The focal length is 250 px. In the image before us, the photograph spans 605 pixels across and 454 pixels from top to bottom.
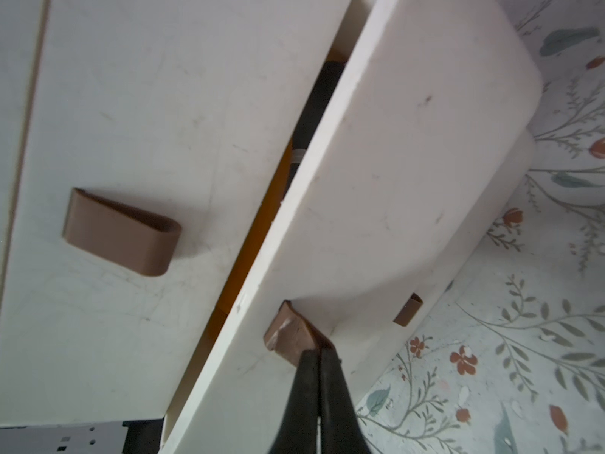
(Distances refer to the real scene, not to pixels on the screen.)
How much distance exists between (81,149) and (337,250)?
92 millimetres

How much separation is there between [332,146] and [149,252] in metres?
0.077

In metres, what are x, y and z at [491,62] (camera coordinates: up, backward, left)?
(0.048, -0.075, -0.060)

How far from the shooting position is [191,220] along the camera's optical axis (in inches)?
4.30

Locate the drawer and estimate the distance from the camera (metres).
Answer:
(390,176), 0.083 metres

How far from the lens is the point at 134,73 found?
3.29 inches

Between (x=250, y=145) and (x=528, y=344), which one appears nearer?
(x=250, y=145)

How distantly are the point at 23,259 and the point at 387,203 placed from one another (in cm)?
13.4

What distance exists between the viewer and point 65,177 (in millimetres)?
92

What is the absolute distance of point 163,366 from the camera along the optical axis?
14.2cm

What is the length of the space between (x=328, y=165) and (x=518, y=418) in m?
0.168

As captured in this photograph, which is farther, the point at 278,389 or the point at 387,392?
the point at 387,392

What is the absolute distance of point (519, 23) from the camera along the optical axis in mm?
189

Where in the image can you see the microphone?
(314, 106)

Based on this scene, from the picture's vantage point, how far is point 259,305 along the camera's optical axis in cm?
9.0

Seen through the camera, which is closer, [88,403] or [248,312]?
[248,312]

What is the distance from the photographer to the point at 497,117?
0.086 meters

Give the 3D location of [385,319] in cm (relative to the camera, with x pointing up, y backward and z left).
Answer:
(-4.2, -12.0, -4.0)

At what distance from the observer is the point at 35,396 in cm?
13.1
